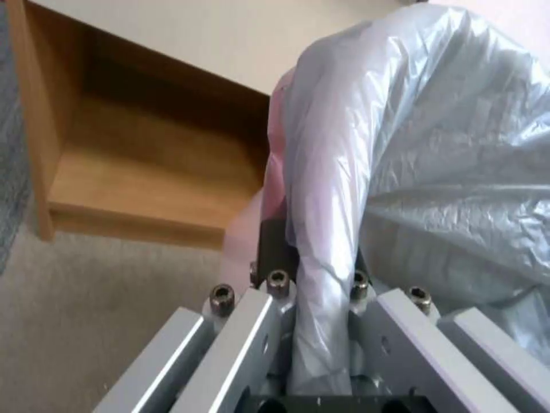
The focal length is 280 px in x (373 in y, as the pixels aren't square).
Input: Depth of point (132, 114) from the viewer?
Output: ~52.5 cm
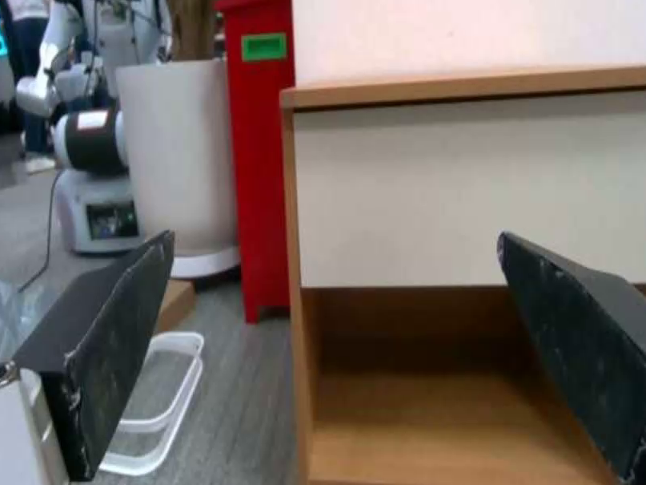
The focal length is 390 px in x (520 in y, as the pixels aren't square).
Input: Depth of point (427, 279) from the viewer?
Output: ~43.3 cm
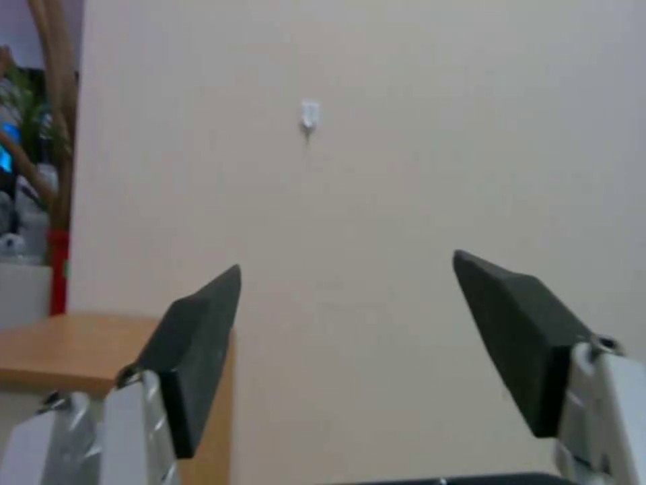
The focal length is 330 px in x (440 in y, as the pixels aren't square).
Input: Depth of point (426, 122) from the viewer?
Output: ~76.7 cm
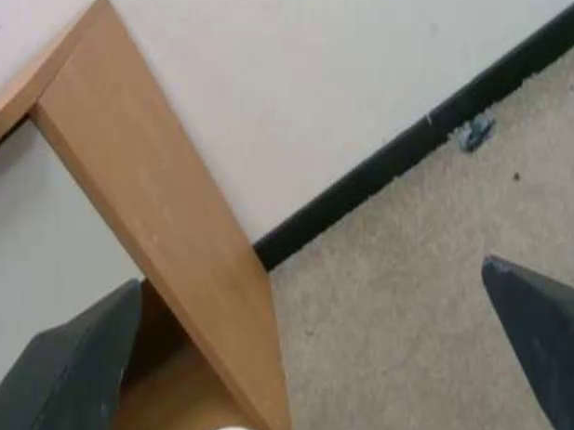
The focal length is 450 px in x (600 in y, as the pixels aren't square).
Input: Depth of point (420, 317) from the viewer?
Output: ~63.0 cm
